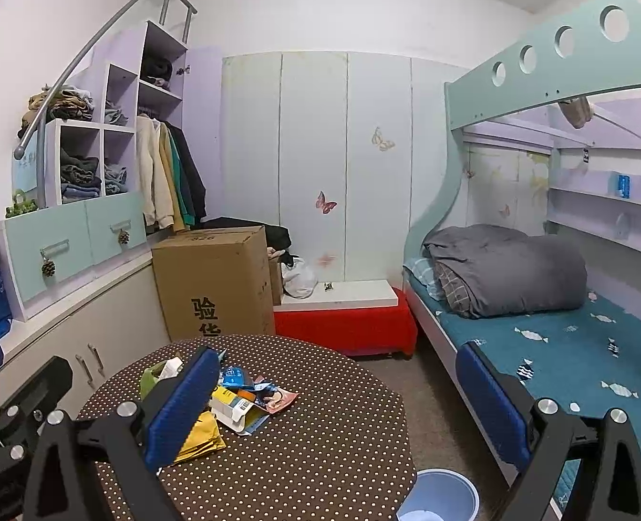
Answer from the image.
Looking through the camera, the point at x=516, y=332 is about 1.041 m away.
Looking through the camera, the point at x=400, y=22 is about 1.398 m away.
From the viewpoint of this photo, the point at x=133, y=391 is 0.434 m away.
